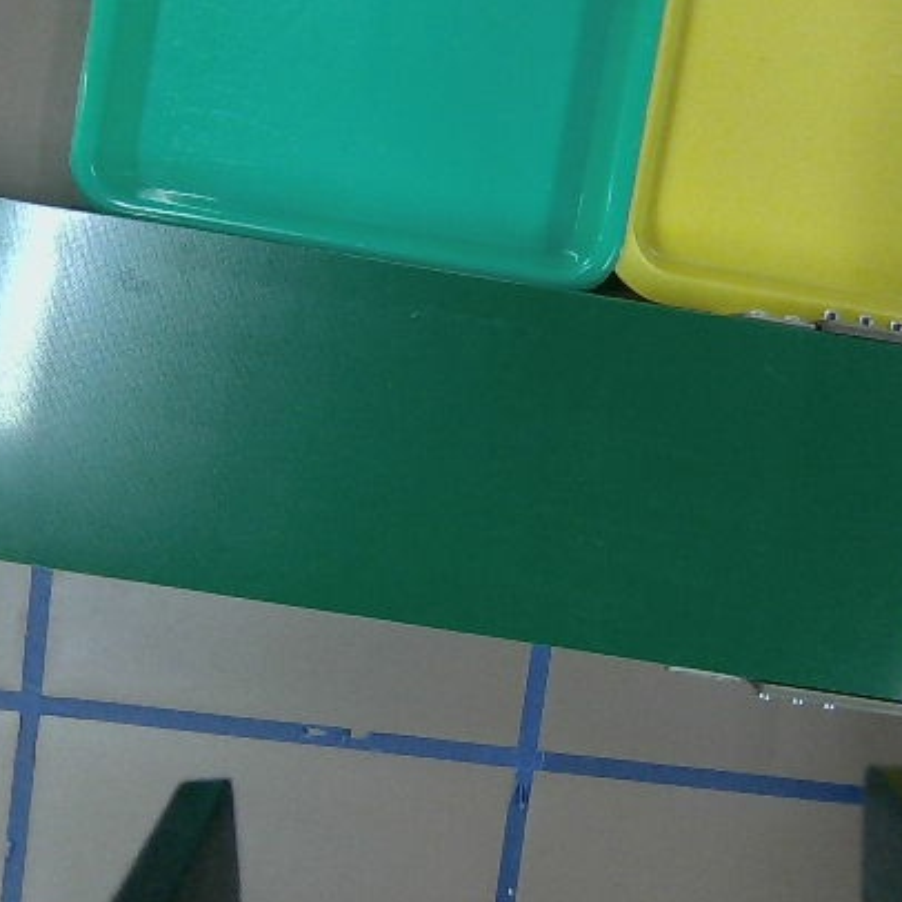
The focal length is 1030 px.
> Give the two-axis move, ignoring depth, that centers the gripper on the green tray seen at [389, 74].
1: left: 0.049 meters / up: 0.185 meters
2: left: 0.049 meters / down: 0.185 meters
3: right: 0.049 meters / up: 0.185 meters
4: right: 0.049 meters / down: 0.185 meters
1
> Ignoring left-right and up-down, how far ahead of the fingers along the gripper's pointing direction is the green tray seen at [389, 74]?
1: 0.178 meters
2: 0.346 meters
2
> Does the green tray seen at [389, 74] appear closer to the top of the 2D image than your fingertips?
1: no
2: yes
2
